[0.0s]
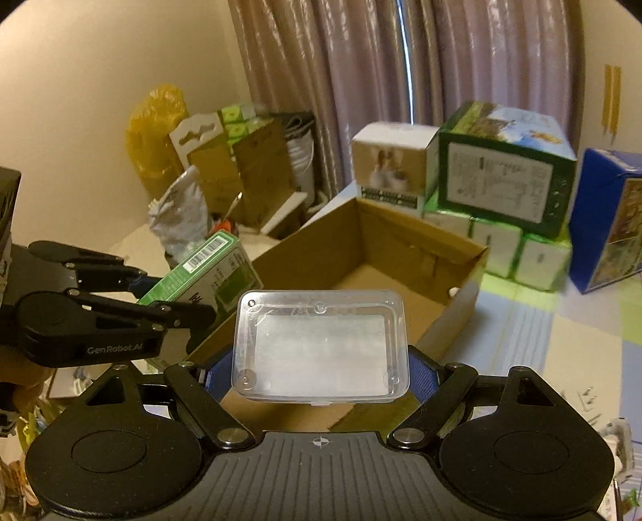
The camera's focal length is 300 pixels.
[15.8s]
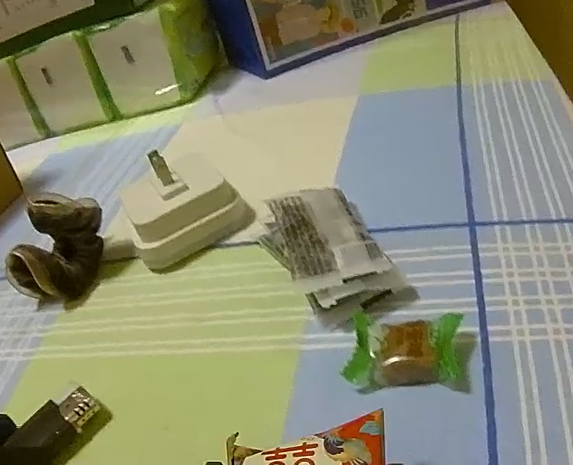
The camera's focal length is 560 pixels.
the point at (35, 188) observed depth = 453mm.
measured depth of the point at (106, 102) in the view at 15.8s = 516mm.
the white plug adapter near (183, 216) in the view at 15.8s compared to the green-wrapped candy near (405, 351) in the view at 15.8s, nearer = The green-wrapped candy.
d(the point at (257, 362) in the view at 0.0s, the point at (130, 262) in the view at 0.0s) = 1387mm.
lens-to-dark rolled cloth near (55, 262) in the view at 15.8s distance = 297mm.
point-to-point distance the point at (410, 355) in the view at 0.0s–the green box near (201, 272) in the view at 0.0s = 148mm.
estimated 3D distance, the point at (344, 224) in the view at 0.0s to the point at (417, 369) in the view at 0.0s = 346mm.
